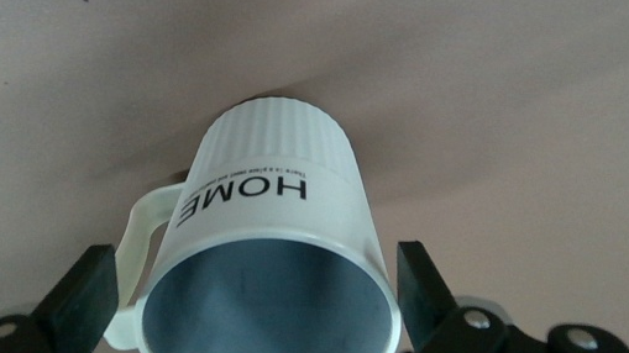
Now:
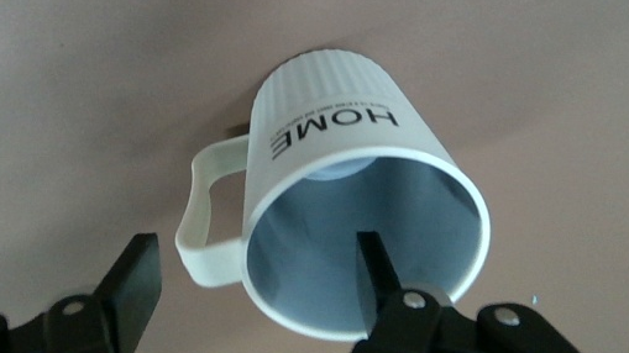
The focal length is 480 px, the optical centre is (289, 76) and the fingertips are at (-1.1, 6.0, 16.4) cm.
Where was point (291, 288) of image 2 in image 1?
out of view
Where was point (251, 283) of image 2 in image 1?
[148, 351]
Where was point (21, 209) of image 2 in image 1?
out of view
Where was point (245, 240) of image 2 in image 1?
[140, 309]
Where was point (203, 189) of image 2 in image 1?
[140, 235]
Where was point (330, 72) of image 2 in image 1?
[262, 127]
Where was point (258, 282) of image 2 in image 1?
[159, 348]
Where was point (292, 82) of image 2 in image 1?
[224, 134]
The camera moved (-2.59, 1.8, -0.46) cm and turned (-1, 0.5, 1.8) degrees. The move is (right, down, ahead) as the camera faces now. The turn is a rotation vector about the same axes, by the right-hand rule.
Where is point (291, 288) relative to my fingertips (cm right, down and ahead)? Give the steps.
Match in image 1: out of view, so can't triangulate
Depth ≈ 17.4 cm
Right of the camera = (x - centre x) · depth / focal length = (291 - 289) · 17.4 / 480 = 0.1 cm
Down from the camera = (y - centre y) · depth / focal length = (288 - 76) · 17.4 / 480 = 7.7 cm
From the fingertips = (right, down, depth) - fingertips = (0.1, 7.7, 17.4) - (-1.1, 6.0, 16.4) = (1.2, 1.7, 1.0) cm
Between the fingers? no
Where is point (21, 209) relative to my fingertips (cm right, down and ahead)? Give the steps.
Match in image 1: out of view, so can't triangulate
Depth ≈ 25.7 cm
Right of the camera ≈ -14.5 cm
Down from the camera ≈ 7.2 cm
From the fingertips = (right, down, depth) - fingertips = (-14.5, 7.2, 25.7) - (-1.1, 6.0, 16.4) = (-13.4, 1.2, 9.3) cm
Between the fingers? no
